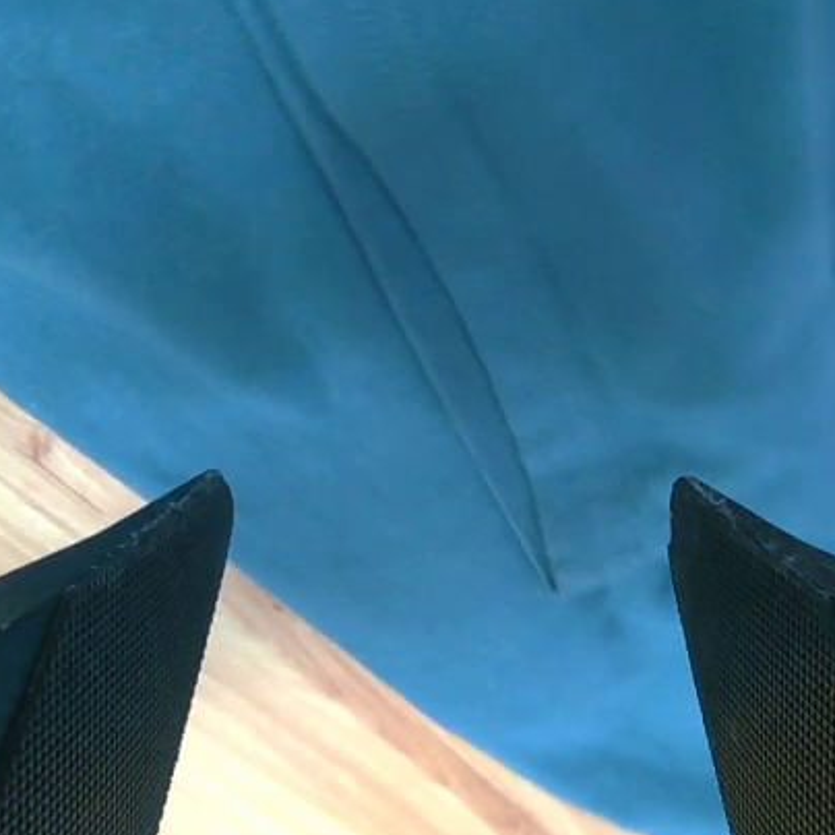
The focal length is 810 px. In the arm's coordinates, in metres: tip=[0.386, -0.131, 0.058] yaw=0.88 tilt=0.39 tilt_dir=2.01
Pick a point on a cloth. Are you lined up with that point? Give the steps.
Cloth: at (459, 215)
Where the gripper would land: (423, 423)
Error right in the picture ≈ 0.007 m
Error up in the picture ≈ 0.046 m
Picture right, in the arm's axes = (cos(yaw), sin(yaw)) = (cos(0.88), sin(0.88)) = (0.637, 0.771)
Picture up, in the arm's axes = (-sin(yaw), cos(yaw)) = (-0.771, 0.637)
Move = error right × picture right + error up × picture up = 0.007 × (0.637, 0.771) + 0.046 × (-0.771, 0.637) = (-0.031, 0.035) m
Target = tip + move = (0.386, -0.131) + (-0.031, 0.035) = (0.355, -0.096) m
Distance to move = √((-0.031)² + 0.035²) = 0.047 m
Lined up (within 0.02 m)? 0.047 ≥ 0.02, so no
